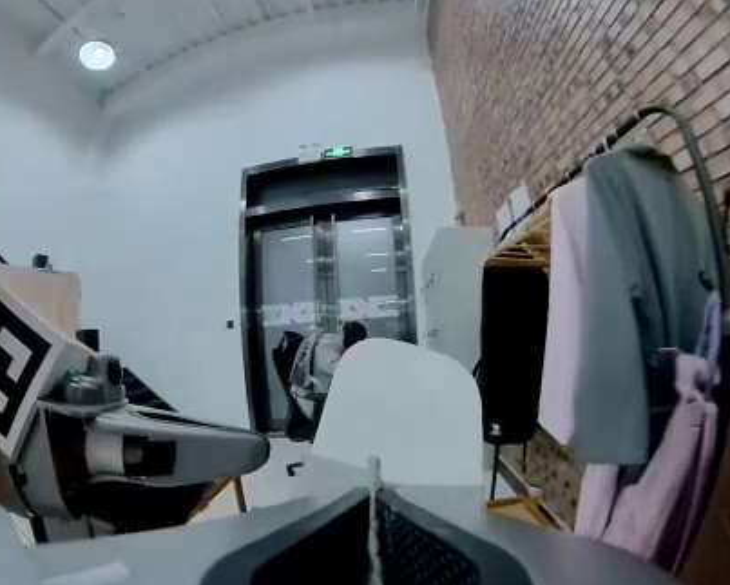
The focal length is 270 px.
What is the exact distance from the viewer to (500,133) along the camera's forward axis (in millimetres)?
1648

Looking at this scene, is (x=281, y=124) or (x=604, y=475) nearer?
(x=604, y=475)

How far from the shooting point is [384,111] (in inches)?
125.87

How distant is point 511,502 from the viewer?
44.6 cm

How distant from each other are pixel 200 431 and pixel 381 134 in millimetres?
3609

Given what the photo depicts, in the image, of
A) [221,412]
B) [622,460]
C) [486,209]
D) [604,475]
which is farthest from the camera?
[221,412]

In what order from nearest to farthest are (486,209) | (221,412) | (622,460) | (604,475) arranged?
(622,460) → (604,475) → (486,209) → (221,412)

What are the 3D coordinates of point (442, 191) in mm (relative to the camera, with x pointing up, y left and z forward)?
(1168, -860, 3043)

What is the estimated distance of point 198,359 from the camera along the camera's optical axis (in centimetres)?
288.7

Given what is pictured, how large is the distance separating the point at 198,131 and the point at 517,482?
5.147 metres

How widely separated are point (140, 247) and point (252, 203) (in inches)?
65.36

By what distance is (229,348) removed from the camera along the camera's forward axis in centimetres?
289.2

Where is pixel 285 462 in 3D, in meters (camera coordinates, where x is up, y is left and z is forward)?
(-1.478, 0.735, 2.078)

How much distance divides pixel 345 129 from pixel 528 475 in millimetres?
3784

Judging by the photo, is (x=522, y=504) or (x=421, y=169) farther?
(x=421, y=169)

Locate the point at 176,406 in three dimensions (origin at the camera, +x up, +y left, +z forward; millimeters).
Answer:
(-1289, 2340, 2801)

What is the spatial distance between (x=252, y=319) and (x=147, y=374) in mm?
1623

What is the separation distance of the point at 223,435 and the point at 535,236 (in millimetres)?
1008

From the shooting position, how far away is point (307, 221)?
3.235 metres

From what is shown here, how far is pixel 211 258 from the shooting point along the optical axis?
10.038 ft

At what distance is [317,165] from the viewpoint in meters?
3.157

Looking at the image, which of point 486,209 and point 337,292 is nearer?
point 486,209

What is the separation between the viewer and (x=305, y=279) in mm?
3141
